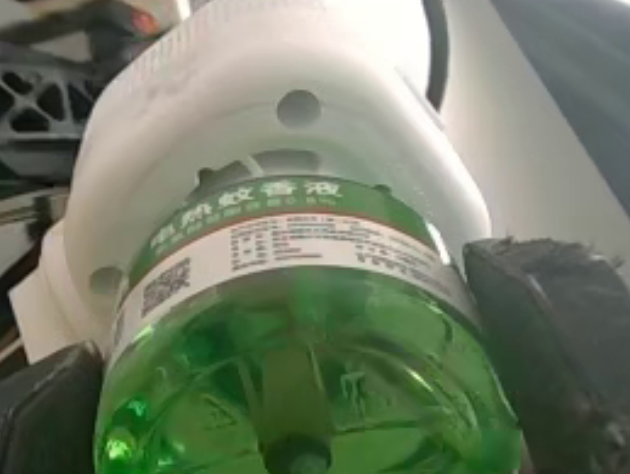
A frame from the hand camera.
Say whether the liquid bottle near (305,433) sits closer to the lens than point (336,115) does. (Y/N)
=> Y
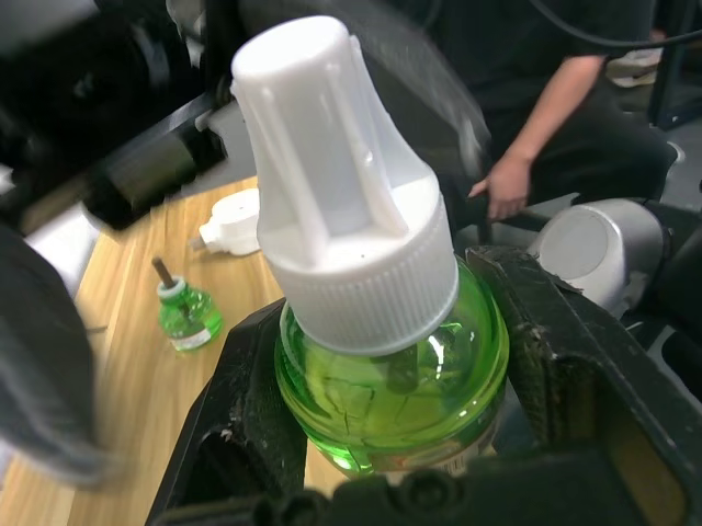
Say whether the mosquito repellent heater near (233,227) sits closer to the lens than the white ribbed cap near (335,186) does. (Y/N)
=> N
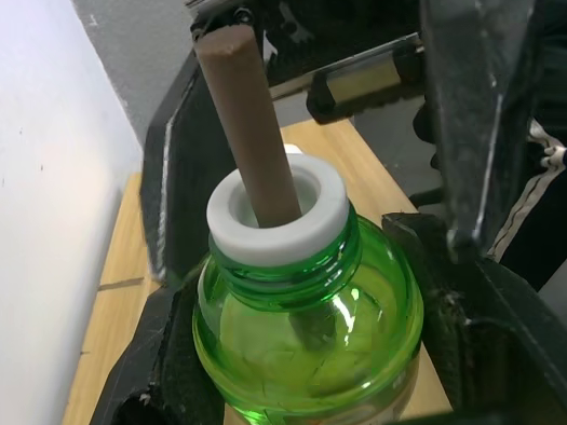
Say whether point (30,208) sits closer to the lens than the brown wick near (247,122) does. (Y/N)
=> N
